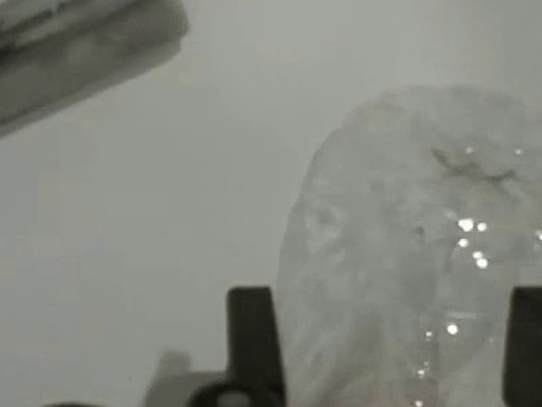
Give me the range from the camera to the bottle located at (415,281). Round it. 26 cm.
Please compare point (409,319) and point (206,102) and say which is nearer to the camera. Point (206,102).
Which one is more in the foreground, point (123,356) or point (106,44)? Point (106,44).
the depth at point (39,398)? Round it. 19 cm.
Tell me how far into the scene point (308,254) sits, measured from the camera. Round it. 24 cm.
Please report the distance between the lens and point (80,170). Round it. 18 cm.
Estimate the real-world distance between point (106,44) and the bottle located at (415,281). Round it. 12 cm.
